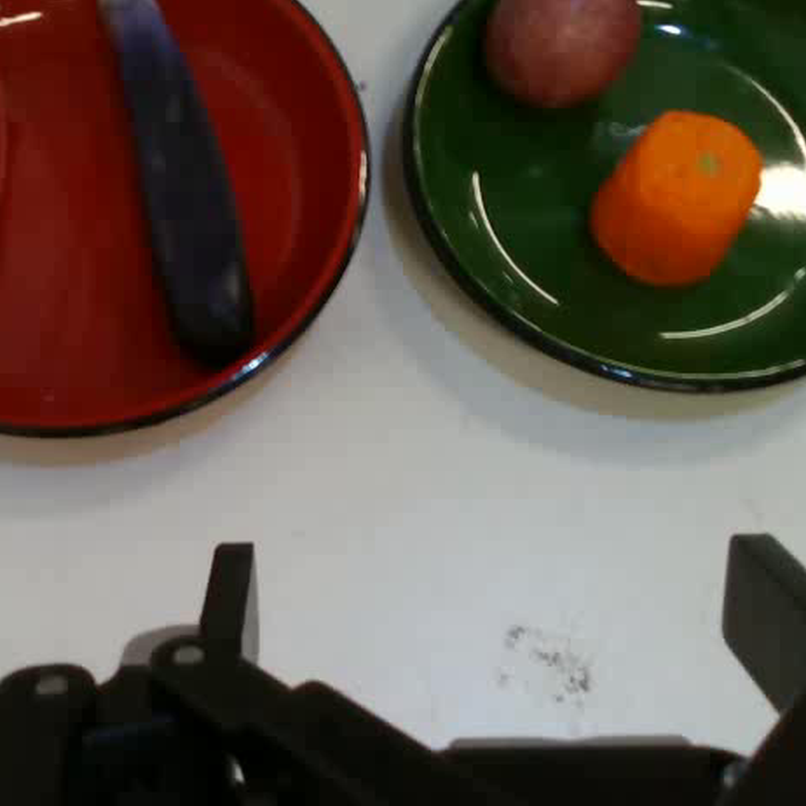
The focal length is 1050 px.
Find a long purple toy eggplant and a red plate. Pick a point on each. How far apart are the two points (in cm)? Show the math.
Long purple toy eggplant: at (189, 194), depth ≈ 43.0 cm
Red plate: at (44, 342), depth ≈ 44.6 cm
Difference in the image plane ≈ 8.7 cm
Depth difference = 44.6 − 43.0 = 1.6 cm
Distance = √(difference in the image plane² + depth difference²) = √(8.7² + 1.6²) = 8.8 cm
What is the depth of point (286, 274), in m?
0.451
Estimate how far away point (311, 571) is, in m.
0.413
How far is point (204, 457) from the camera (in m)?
0.430
